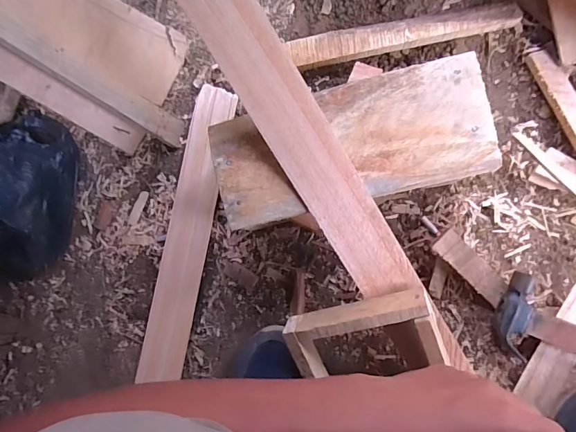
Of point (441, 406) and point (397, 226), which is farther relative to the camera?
point (397, 226)

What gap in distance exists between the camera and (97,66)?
0.467 m

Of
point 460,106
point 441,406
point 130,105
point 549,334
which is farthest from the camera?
point 130,105

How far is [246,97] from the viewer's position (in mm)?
369

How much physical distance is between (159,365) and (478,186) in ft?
1.498

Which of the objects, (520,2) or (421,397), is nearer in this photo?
(421,397)

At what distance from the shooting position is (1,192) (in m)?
0.492

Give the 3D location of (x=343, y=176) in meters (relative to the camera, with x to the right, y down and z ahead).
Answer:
(0.053, -0.038, 0.386)

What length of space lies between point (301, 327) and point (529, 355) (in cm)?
26.3

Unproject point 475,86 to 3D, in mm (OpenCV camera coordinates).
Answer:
(179, -124, 386)

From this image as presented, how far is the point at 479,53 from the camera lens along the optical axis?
0.511m

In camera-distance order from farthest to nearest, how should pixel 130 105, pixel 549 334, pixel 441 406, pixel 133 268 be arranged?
pixel 133 268 > pixel 130 105 > pixel 549 334 > pixel 441 406

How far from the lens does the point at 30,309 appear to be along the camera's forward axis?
565 mm

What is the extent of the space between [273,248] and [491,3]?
41.6 centimetres

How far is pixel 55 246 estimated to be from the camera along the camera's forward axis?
548 mm

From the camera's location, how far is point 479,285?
0.460 m

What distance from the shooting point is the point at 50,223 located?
54.3cm

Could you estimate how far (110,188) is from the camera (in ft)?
1.797

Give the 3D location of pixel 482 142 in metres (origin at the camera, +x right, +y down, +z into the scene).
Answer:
(0.183, -0.070, 0.381)

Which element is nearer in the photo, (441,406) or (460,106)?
(441,406)

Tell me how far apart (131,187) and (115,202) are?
29 mm

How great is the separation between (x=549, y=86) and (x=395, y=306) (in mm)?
332

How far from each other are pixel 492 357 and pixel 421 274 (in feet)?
0.395
